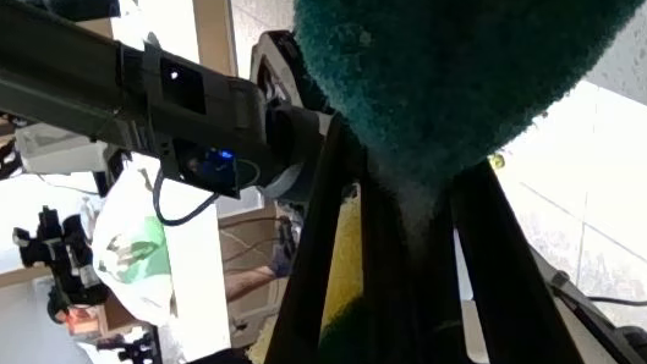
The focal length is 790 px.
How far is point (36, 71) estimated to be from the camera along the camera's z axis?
51.6 cm

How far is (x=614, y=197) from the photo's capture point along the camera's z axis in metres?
1.645

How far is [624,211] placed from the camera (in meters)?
1.621

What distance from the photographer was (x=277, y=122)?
673 mm

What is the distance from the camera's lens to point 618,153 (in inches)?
63.51

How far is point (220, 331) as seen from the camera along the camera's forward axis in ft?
5.374

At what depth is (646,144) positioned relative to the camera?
153.8 cm

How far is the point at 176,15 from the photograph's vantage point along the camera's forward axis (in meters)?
1.365
